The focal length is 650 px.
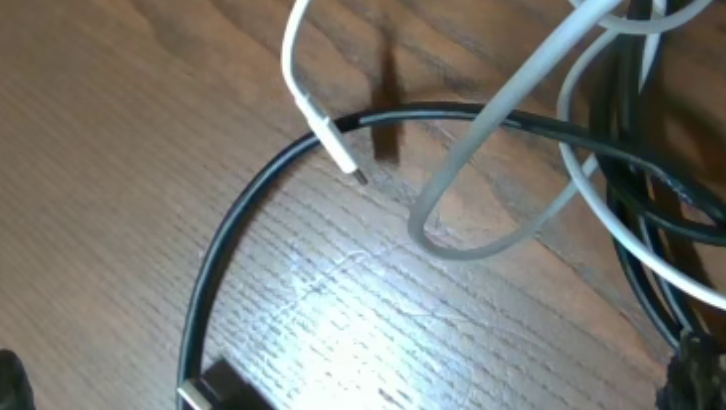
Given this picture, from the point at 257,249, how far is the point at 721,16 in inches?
5.59

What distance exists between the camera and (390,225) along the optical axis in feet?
0.623

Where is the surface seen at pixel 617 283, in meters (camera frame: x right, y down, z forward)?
(0.065, 0.020, 0.170)

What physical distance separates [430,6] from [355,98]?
0.034m

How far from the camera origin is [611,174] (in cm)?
15.5

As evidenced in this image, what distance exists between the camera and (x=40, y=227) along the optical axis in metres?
0.240

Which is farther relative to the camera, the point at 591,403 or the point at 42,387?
the point at 42,387

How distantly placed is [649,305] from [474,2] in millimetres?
89

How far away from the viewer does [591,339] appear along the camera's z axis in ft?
0.570

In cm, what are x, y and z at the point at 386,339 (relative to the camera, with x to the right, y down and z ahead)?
(0.7, 4.0, 19.4)

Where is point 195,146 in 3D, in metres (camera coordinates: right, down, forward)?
(-0.056, -0.020, 0.211)

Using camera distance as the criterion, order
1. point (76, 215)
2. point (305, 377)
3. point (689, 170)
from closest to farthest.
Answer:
point (689, 170)
point (305, 377)
point (76, 215)

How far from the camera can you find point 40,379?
0.248 m

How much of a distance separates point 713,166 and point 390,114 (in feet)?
0.265

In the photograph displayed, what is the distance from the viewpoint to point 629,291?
0.555 ft

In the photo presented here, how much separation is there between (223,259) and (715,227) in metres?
0.140

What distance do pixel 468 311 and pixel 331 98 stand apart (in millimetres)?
73

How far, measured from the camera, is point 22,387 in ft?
0.306

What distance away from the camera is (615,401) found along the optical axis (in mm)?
173

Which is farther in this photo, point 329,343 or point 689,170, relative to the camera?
point 329,343

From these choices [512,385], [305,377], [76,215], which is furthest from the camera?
[76,215]

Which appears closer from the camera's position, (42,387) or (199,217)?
(199,217)

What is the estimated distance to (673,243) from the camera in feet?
0.538
